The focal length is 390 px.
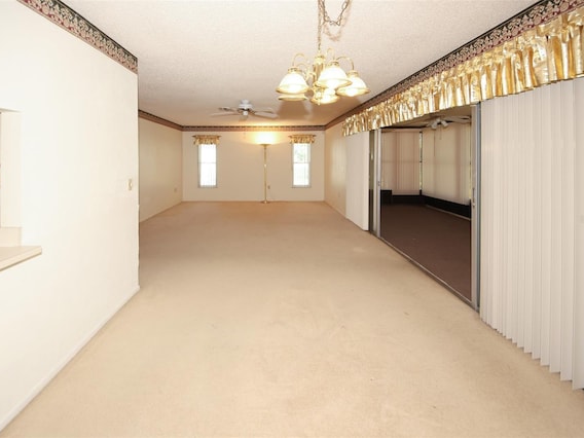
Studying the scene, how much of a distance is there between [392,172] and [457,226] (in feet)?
16.2

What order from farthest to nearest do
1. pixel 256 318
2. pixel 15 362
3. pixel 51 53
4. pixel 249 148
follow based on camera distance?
pixel 249 148
pixel 256 318
pixel 51 53
pixel 15 362

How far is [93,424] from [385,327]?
2162 mm

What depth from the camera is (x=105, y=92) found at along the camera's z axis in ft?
10.8

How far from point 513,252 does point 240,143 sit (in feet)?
35.3

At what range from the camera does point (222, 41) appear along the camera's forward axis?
366 centimetres

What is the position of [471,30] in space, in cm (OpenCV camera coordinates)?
(150, -158, 327)

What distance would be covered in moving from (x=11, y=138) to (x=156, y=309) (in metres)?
1.92

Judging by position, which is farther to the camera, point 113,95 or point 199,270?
point 199,270

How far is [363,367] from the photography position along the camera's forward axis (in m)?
2.55

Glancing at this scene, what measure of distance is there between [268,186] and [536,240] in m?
10.7

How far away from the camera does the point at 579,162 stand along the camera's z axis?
2258 millimetres

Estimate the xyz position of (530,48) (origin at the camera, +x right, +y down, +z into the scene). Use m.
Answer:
(1.51, -1.08, 2.49)

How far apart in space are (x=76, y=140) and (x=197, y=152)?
1022 cm

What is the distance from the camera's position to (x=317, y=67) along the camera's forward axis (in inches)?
95.9

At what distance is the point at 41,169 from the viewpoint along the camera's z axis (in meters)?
2.41

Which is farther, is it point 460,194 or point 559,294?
point 460,194

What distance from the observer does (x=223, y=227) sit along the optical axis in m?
8.08

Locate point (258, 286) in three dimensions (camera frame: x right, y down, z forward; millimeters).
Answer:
(-367, 737, 4250)

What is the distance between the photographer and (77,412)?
2060mm

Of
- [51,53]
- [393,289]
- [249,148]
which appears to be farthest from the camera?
[249,148]

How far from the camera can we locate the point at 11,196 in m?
2.22

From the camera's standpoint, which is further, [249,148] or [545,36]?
[249,148]
